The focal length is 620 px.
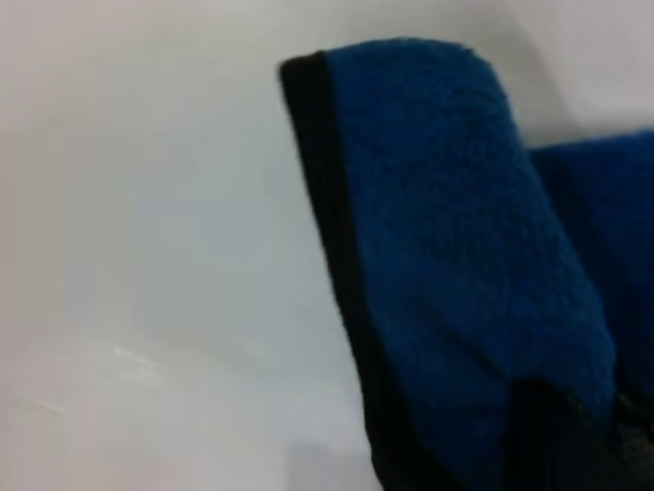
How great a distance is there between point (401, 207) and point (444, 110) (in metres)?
0.023

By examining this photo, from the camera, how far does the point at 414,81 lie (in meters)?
0.137

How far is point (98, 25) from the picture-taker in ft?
0.529

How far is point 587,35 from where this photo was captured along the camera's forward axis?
137mm

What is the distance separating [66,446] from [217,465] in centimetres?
4.3

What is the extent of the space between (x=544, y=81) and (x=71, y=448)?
15.1 centimetres

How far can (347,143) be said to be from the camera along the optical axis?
13.5 cm

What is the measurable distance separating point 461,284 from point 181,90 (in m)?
0.085

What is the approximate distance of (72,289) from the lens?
166 mm

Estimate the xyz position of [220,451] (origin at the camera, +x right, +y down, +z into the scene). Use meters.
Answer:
(-0.026, 0.051, 0.160)

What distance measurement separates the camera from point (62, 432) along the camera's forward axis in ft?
0.554

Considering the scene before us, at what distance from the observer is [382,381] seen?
129 mm

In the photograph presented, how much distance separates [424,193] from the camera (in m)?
0.132

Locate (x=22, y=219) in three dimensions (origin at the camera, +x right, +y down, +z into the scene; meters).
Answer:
(-0.080, -0.008, 0.168)

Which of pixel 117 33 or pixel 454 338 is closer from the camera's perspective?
pixel 454 338

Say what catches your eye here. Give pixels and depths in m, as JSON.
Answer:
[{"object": "rag", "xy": [459, 257], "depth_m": 0.128}]

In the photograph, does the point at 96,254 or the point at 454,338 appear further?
the point at 96,254

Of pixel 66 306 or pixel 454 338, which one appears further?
pixel 66 306
